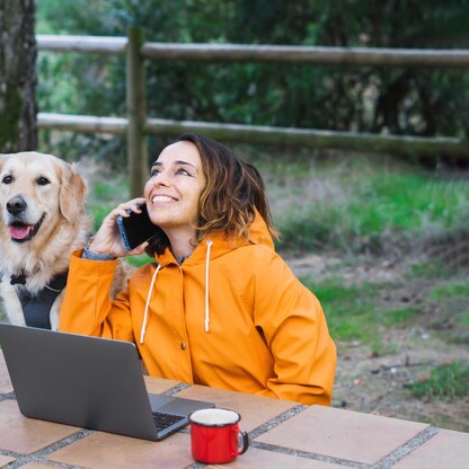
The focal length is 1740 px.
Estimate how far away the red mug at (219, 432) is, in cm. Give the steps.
Opposite edges: (190, 436), (248, 436)
Actual span ≈ 11.7 cm
Span in the image = 248 - 190 = 58 px
Depth = focal length × actual span / span in the image = 1740 × 11.7 / 58 = 351.0 cm
